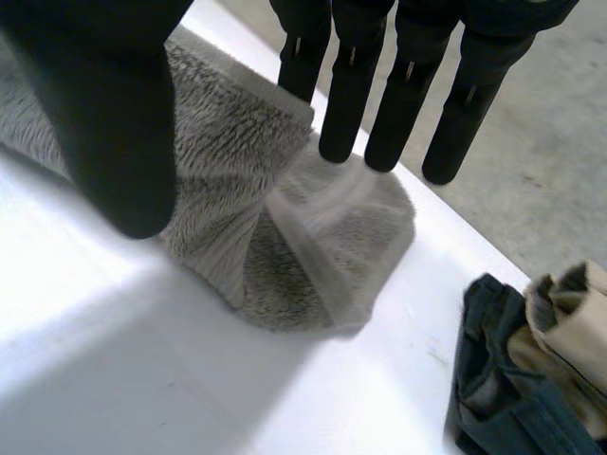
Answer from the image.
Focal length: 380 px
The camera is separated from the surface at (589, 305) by 0.18 metres.
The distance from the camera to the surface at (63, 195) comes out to 0.18 metres.
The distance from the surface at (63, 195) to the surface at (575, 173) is 0.61 metres.
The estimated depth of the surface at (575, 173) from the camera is 0.52 metres.
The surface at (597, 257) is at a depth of 0.54 metres.
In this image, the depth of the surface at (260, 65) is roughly 0.62 metres.
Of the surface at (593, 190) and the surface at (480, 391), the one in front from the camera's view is the surface at (480, 391).
